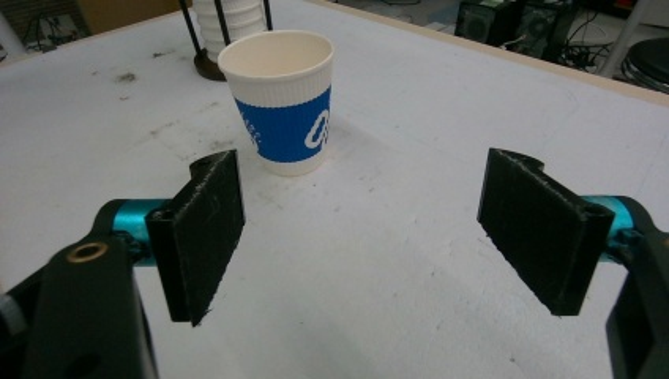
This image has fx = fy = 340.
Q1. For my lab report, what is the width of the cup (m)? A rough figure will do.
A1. 0.06 m.

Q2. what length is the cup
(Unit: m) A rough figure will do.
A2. 0.11 m.

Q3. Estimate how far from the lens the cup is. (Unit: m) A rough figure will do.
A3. 0.22 m.

